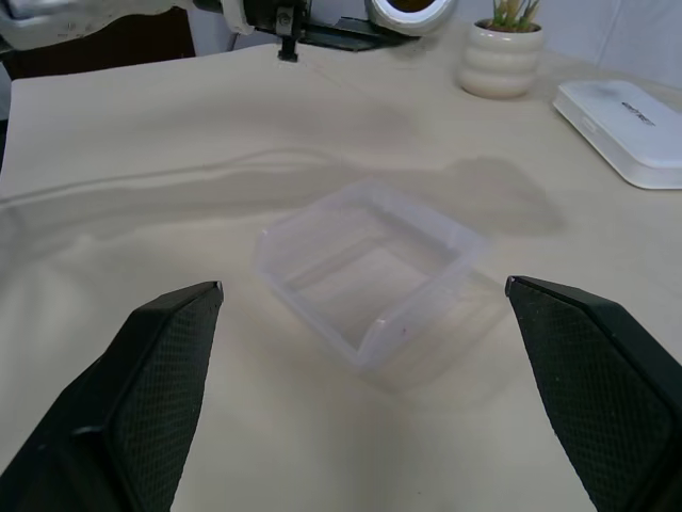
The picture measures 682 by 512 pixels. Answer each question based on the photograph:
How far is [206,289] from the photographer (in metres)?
0.093

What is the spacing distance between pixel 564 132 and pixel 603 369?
445 millimetres

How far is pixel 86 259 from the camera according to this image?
0.285 meters

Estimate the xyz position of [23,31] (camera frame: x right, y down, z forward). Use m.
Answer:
(-0.187, -0.135, 0.252)

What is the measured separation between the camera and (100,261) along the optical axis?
0.283 meters

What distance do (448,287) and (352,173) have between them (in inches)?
5.86

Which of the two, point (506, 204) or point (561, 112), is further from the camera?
point (561, 112)

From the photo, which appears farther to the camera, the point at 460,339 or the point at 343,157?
the point at 343,157

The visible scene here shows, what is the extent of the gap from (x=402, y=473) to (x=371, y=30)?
237 millimetres

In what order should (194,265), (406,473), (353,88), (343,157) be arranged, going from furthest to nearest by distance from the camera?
(353,88) → (343,157) → (194,265) → (406,473)

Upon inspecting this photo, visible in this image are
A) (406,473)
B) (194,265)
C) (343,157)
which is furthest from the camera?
(343,157)

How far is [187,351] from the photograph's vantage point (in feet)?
0.258

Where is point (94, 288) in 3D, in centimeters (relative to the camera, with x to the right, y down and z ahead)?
(-15.2, 2.1, 26.5)

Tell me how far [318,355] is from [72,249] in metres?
0.197

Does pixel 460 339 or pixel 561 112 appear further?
pixel 561 112

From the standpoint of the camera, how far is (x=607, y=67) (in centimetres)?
61.5

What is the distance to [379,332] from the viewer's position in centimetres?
23.4

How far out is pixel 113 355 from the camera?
0.210 ft

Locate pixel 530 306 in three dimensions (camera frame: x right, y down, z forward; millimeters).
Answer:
(44, 12, 94)

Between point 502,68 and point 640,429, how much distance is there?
20.20 inches

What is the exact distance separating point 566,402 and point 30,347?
0.858 feet

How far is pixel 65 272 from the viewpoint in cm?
27.6

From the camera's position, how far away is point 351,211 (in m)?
0.322
